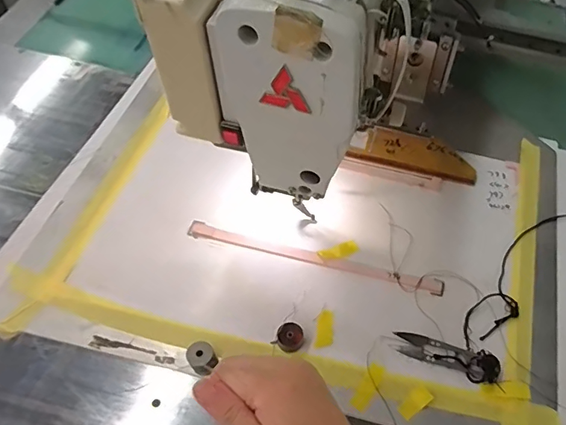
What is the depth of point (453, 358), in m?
0.44
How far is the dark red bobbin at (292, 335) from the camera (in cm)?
44.7
